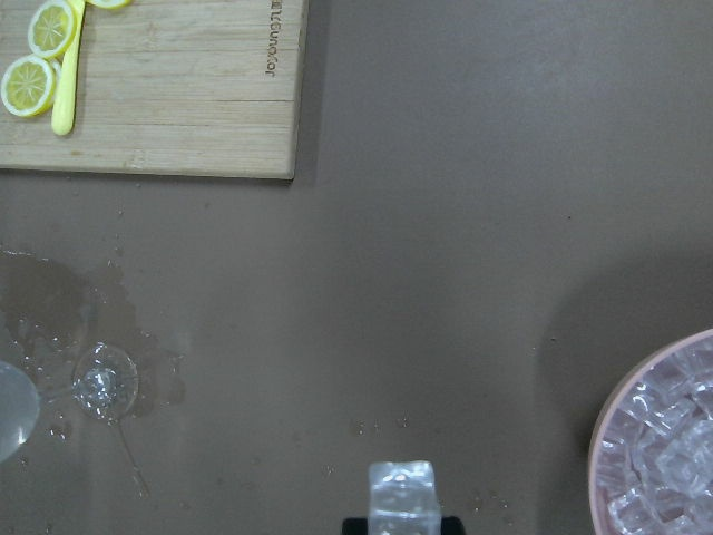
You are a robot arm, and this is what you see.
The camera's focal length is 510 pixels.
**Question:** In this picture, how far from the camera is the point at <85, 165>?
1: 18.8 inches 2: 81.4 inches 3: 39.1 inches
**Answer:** 1: 18.8 inches

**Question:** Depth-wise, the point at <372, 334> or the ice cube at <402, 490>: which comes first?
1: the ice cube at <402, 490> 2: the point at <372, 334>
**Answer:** 1: the ice cube at <402, 490>

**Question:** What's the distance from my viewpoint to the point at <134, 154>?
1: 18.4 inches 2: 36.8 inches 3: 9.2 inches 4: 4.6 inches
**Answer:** 1: 18.4 inches

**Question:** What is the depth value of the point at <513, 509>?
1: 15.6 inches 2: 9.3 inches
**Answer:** 1: 15.6 inches

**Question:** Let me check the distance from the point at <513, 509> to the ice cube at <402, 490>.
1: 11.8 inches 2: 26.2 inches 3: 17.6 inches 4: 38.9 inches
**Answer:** 1: 11.8 inches

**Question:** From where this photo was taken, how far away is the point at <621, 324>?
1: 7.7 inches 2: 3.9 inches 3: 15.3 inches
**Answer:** 3: 15.3 inches

